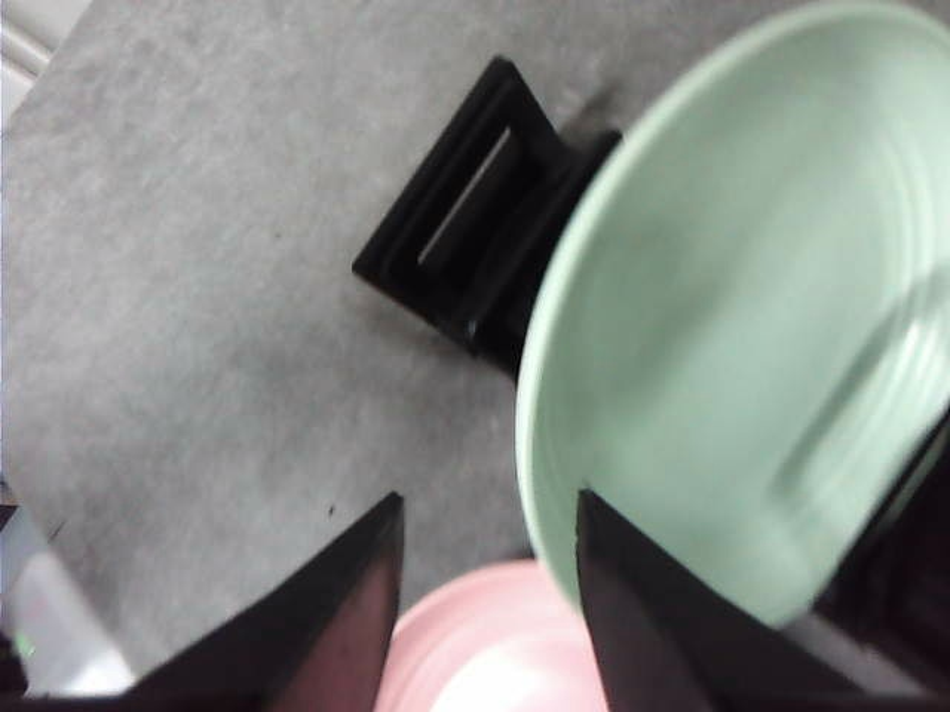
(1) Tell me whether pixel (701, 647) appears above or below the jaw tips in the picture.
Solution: below
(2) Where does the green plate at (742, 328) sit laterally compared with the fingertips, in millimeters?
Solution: 83mm right
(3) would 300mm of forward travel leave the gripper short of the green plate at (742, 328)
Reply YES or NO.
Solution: NO
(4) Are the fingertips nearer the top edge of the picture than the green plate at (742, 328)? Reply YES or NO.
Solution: NO
